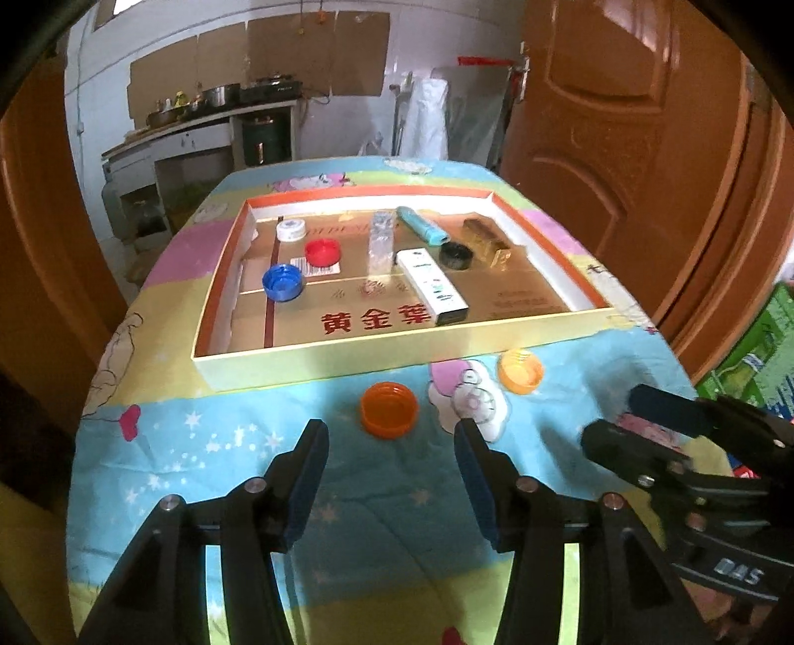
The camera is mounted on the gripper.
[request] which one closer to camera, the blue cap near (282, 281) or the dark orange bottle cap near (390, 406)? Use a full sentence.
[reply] Of the blue cap near (282, 281) and the dark orange bottle cap near (390, 406), the shallower in depth is the dark orange bottle cap.
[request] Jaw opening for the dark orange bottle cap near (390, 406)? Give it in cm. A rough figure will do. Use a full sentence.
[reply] The breadth of the dark orange bottle cap near (390, 406) is about 3 cm.
